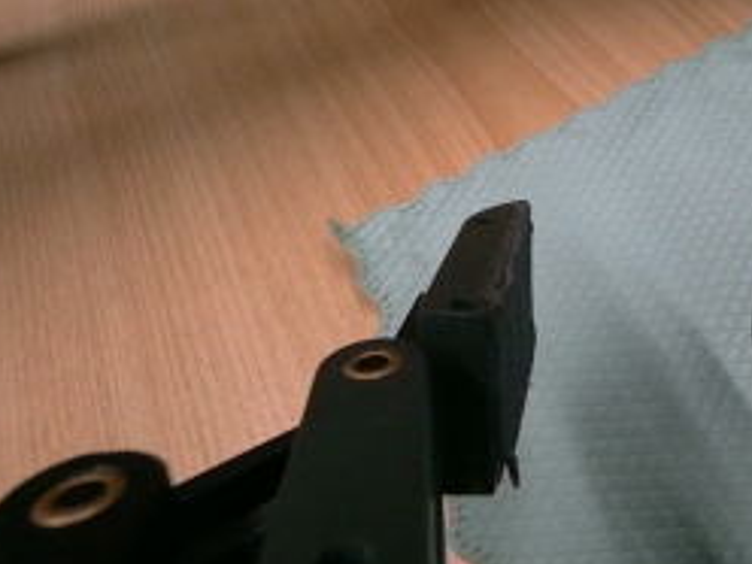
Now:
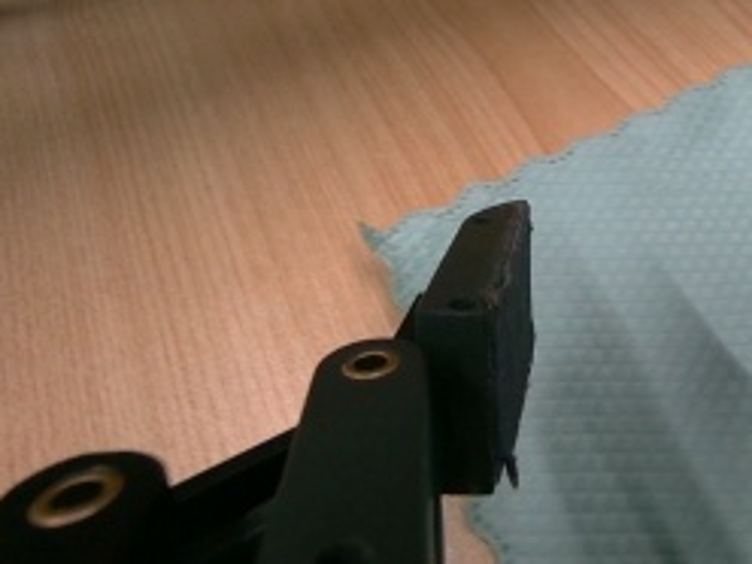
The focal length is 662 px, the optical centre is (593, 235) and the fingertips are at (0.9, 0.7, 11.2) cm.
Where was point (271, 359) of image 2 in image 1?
[256, 345]
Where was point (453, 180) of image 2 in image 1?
[416, 179]
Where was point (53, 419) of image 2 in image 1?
[68, 407]
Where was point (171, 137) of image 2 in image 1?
[170, 159]
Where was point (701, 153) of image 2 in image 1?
[640, 140]
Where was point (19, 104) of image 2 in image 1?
[38, 138]
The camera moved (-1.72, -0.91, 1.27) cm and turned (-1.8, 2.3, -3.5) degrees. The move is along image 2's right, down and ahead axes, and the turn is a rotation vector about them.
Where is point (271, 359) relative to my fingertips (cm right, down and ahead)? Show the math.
Match in image 1: (256, 345)
Lens distortion: small
Corrected for the turn = (256, 345) rotated by (1.8, -2.3, 3.5) degrees = (218, 304)
Parallax in y = 304 - 359 = -55 px
Pixels from centre = 304 - 235 = 69 px
Depth = (focal length * move down - pixels from centre * move ahead) / parallax = (662 * (-0.91) - 69 * 1.27) / (-55) = (-602.42 - 87.63) / (-55) = -690.05 / (-55) = 12.5 cm
Right of the camera = (x - centre x) * depth / focal length = (271 - 593) * 12.5 / 662 = -6.1 cm
Down from the camera = (y - centre y) * depth / focal length = (359 - 235) * 12.5 / 662 = 2.3 cm
Offset = (right, down, depth) - fingertips = (-6.1, 2.3, 12.5) - (0.9, 0.7, 11.2) = (-7.0, 1.6, 1.3) cm
Would the fingertips close on that exact spot? no
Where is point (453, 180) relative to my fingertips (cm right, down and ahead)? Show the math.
Match in image 1: (416, 179)
Lens distortion: small
Corrected for the turn = (416, 179) rotated by (1.8, -2.3, 3.5) degrees = (391, 146)
Parallax in x = 391 - 453 = -62 px
Pixels from centre = 391 - 593 = -202 px
Depth = (focal length * move right - pixels from centre * move ahead) / parallax = (662 * (-1.72) - (-202) * 1.27) / (-62) = (-1138.64 - (-256.54)) / (-62) = -882.1 / (-62) = 14.2 cm
Right of the camera = (x - centre x) * depth / focal length = (453 - 593) * 14.2 / 662 = -3.0 cm
Down from the camera = (y - centre y) * depth / focal length = (180 - 235) * 14.2 / 662 = -1.2 cm
Offset = (right, down, depth) - fingertips = (-3.0, -1.2, 14.2) - (0.9, 0.7, 11.2) = (-3.9, -1.9, 3.0) cm
Would the fingertips close on that exact spot? no
